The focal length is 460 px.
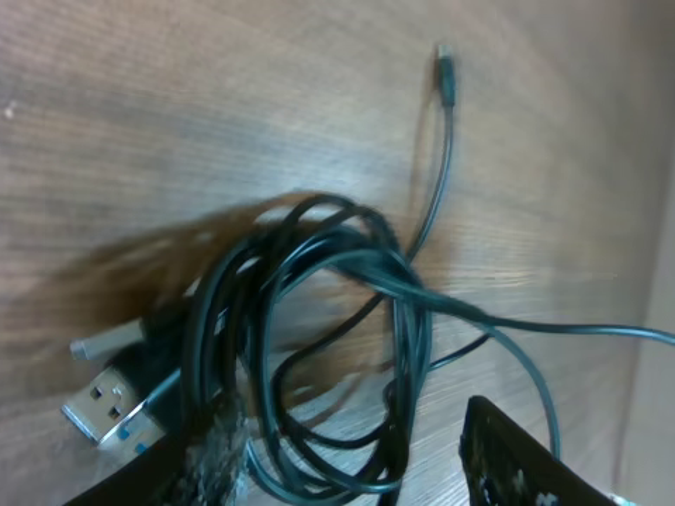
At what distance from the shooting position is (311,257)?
148 mm

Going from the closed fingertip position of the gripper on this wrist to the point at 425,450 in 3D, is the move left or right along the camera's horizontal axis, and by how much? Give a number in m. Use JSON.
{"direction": "right", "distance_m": 0.045}

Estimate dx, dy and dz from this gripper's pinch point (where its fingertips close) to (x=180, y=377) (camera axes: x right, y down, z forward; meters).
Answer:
(-0.045, -0.002, 0.025)

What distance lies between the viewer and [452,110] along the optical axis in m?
0.22

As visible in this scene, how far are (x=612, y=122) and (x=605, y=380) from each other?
342mm

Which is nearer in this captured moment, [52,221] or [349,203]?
[52,221]

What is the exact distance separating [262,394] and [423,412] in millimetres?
135

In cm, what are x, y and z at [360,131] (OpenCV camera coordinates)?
(0.9, -4.6, 17.5)

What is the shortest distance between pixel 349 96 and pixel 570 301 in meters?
0.33

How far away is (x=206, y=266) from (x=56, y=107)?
5.4 centimetres

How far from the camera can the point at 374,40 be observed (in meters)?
0.17

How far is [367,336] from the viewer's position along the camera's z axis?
197 millimetres

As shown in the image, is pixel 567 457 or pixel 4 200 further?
pixel 567 457

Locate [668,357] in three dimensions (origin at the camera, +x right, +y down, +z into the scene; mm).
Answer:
(563, 178, 739)

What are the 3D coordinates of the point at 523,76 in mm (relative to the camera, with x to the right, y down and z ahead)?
(113, -107, 271)

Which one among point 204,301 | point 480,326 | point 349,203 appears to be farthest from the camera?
point 480,326

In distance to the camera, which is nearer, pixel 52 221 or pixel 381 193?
pixel 52 221

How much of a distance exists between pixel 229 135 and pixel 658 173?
719 millimetres

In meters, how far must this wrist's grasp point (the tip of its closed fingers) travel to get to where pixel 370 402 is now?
0.12

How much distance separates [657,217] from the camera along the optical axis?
0.68m

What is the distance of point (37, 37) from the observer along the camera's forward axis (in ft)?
0.33

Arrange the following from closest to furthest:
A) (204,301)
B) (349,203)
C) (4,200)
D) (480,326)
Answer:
1. (4,200)
2. (204,301)
3. (349,203)
4. (480,326)

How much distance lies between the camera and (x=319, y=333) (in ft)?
0.57

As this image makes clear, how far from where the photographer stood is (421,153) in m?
0.20

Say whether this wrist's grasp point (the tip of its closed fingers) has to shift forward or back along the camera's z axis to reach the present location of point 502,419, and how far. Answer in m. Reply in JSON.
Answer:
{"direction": "back", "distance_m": 0.018}

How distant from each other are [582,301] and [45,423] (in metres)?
0.45

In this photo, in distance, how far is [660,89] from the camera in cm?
56.6
